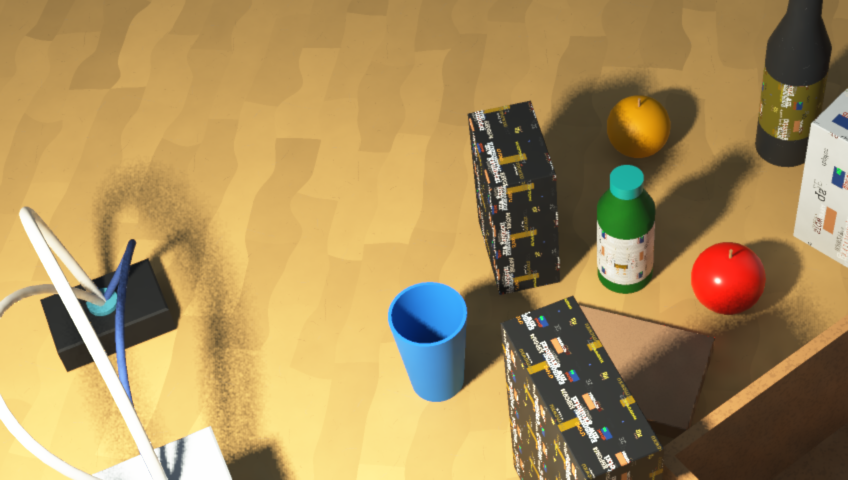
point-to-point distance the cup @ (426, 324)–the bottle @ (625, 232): 0.7 ft
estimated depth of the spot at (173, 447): 3.9 ft
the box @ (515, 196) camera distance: 4.3 ft
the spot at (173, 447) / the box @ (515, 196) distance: 1.2 ft
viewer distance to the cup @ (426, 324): 4.4 ft
